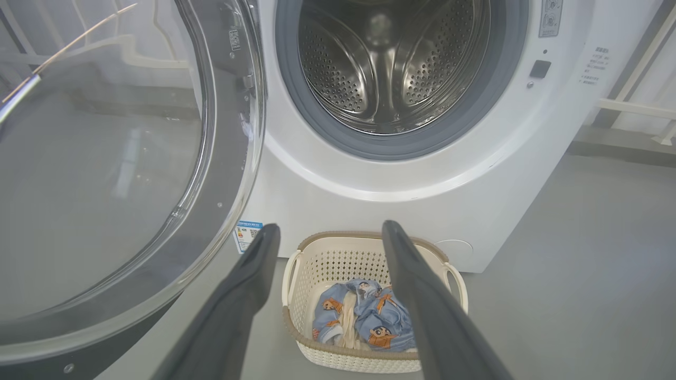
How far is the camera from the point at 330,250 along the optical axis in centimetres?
53.7

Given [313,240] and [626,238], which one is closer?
[313,240]

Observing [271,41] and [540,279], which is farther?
[540,279]

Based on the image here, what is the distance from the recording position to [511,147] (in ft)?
1.311

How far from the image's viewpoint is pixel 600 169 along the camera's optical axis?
40.73 inches

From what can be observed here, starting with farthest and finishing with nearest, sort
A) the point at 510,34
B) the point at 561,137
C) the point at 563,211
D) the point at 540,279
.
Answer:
the point at 563,211, the point at 540,279, the point at 561,137, the point at 510,34

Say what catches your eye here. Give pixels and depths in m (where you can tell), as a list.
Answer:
- door (106,158)
- basket (369,254): 0.545 m

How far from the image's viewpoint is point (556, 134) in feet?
1.238

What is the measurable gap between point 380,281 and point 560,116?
1.426 ft

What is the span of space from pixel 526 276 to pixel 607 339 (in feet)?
0.575

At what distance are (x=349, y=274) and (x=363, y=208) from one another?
16.9 centimetres

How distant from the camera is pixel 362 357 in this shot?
1.159ft

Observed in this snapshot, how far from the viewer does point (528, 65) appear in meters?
0.336

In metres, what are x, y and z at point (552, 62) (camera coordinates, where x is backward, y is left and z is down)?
(-0.330, -0.279, -0.161)

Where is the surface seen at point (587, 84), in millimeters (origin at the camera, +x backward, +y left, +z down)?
(-331, -328, -134)

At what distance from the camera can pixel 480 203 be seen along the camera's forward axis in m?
0.469

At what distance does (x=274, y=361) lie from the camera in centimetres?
45.7

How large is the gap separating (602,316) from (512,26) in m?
0.637
